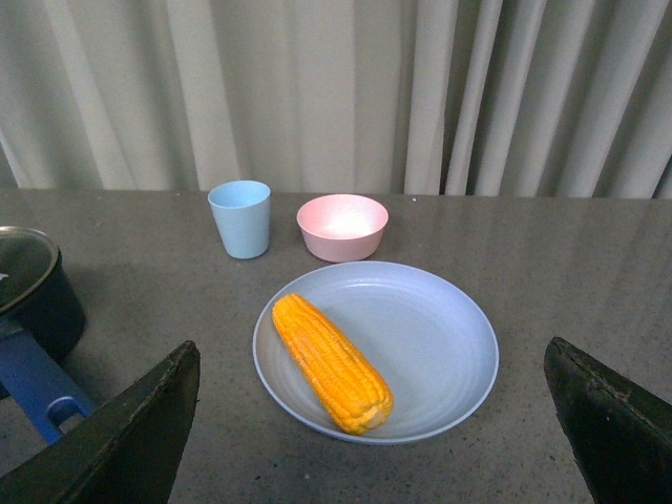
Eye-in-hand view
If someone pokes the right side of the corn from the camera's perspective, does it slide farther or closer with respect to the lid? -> closer
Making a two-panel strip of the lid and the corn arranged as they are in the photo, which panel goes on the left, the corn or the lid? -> the lid
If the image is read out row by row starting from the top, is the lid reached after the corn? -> no
